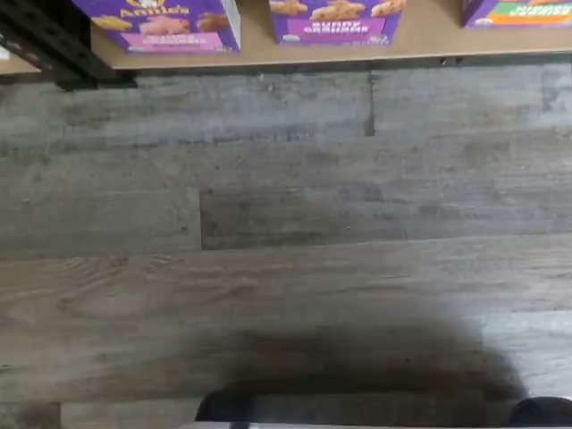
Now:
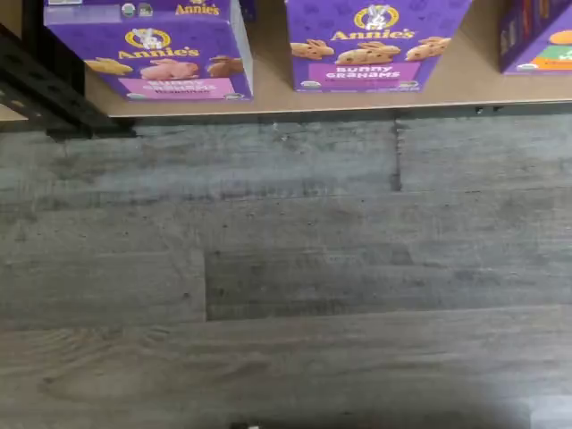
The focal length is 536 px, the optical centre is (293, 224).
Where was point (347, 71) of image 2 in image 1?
[321, 25]
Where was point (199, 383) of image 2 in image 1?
[197, 303]
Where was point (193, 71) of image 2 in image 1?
[185, 26]
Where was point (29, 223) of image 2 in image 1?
[44, 165]
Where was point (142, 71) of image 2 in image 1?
[141, 26]
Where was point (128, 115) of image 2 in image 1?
[129, 67]
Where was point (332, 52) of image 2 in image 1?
[306, 8]
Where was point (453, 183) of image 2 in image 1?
[421, 128]
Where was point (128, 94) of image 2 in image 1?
[129, 47]
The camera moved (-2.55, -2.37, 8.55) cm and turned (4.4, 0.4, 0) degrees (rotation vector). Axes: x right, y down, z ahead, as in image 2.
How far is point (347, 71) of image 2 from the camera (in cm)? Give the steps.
Match in image 1: (321, 25)
Lens distortion: small
Without the rotation = (321, 25) rotated by (-4.4, -0.4, 0) degrees = (317, 71)
Parallax in x = 317 - 347 = -30 px
Pixels from centre = 317 - 293 = 24 px
Depth = (focal length * move right - pixels from centre * move ahead) / parallax = (536 * (-2.55) - 24 * 8.55) / (-30) = (-1366.8 - 205.2) / (-30) = -1572 / (-30) = 52.4 cm
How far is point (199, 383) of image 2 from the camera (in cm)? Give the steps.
Match in image 1: (197, 303)
Lens distortion: small
Without the rotation = (197, 303) rotated by (-4.4, -0.4, 0) degrees = (192, 346)
Parallax in y = 346 - 383 = -37 px
Pixels from centre = 346 - 224 = 122 px
Depth = (focal length * move down - pixels from centre * move ahead) / parallax = (536 * (-2.37) - 122 * 8.55) / (-37) = (-1270.32 - 1043.1) / (-37) = -2313.42 / (-37) = 62.5 cm
